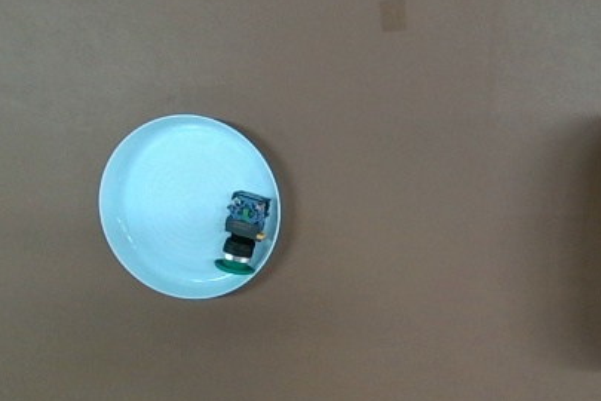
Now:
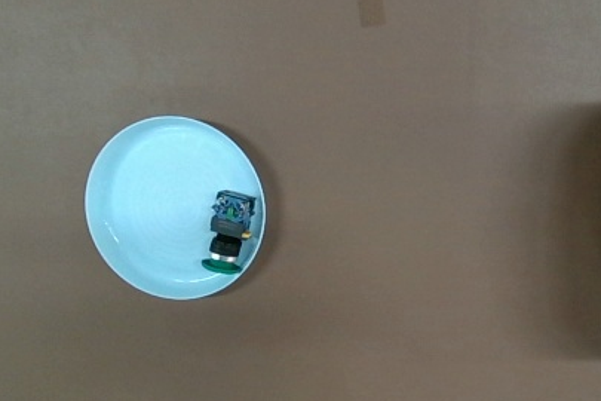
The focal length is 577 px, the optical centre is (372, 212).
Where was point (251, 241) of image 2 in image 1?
[265, 242]
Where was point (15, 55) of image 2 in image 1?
[33, 49]
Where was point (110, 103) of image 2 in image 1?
[127, 100]
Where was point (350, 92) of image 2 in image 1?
[369, 97]
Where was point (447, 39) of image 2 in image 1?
[468, 46]
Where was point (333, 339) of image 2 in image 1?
[343, 343]
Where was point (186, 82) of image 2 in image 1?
[204, 81]
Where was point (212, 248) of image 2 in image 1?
[226, 249]
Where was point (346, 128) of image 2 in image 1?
[364, 132]
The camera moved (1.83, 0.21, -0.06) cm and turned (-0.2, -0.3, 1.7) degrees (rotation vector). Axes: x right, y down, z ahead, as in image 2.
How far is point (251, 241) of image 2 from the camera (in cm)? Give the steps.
Same point in image 1: (265, 242)
Lens distortion: small
With the camera's turn undone = (265, 242) rotated by (0.2, 0.3, -1.7) degrees = (269, 243)
Parallax in x = 269 - 251 = 18 px
Pixels from centre = 269 - 372 = -103 px
Depth = (focal length · move right - pixels from centre · move ahead) / parallax = (577 · 1.83 - (-103) · (-0.06)) / 18 = (1055.91 - 6.18) / 18 = 1049.73 / 18 = 58.3 cm
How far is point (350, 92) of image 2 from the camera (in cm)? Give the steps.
Same point in image 1: (369, 97)
Lens distortion: small
With the camera's turn undone = (369, 97) rotated by (0.2, 0.3, -1.7) degrees = (369, 95)
Parallax in x = 369 - 350 = 19 px
Pixels from centre = 369 - 372 = -3 px
Depth = (focal length · move right - pixels from centre · move ahead) / parallax = (577 · 1.83 - (-3) · (-0.06)) / 19 = (1055.91 - 0.18) / 19 = 1055.73 / 19 = 55.6 cm
